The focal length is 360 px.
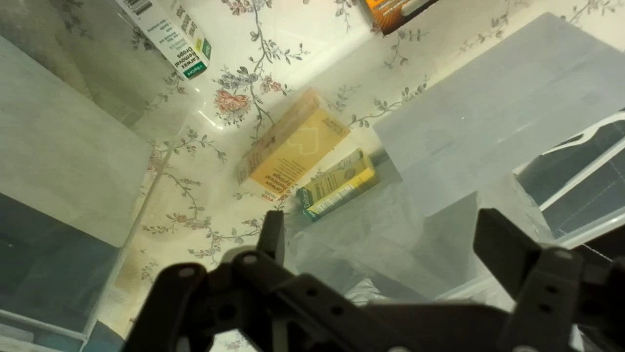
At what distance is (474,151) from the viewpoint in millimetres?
240

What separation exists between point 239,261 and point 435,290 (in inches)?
12.73

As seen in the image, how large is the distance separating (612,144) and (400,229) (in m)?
0.30

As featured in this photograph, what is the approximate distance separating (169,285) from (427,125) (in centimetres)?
22.8

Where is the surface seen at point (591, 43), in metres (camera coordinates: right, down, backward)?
(0.171, -0.084, -0.222)

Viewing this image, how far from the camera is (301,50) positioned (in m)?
0.36

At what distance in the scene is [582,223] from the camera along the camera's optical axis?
0.47 m

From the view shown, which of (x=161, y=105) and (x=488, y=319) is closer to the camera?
(x=488, y=319)

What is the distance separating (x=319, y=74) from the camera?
0.38 metres

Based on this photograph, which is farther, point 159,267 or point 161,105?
point 159,267

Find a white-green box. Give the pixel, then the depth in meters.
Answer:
(169,36), 0.292 meters

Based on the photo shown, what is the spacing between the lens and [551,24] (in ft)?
0.82

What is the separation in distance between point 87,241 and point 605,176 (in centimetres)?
56.5

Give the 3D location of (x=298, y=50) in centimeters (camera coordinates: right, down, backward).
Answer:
(-1.7, -13.1, -36.4)

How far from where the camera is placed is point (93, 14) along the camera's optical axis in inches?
12.10

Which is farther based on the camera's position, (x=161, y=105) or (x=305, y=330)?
(x=161, y=105)

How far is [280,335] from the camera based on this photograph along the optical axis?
98mm

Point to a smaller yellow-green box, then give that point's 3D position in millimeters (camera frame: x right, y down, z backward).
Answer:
(338, 184), at (29, 7, -446)

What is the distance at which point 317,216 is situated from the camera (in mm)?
465
